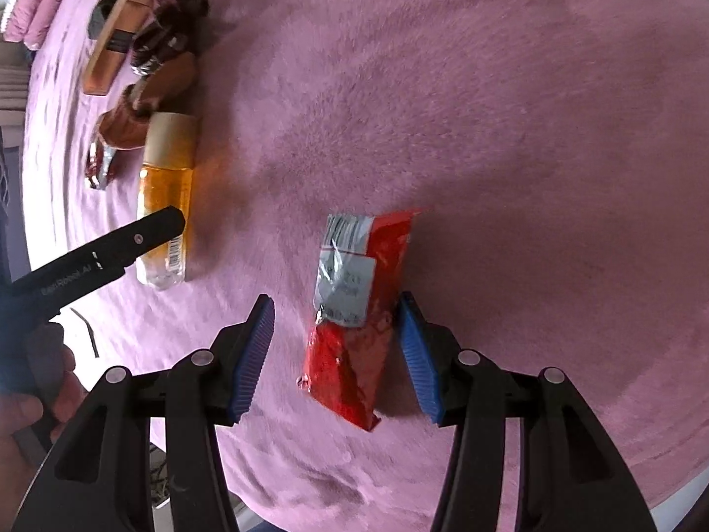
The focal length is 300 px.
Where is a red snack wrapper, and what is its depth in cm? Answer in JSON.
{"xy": [358, 279], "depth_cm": 10.8}
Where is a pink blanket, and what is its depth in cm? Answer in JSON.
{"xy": [514, 67], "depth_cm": 9.5}
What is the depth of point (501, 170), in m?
0.104
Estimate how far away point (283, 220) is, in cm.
15.3
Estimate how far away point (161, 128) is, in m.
0.163
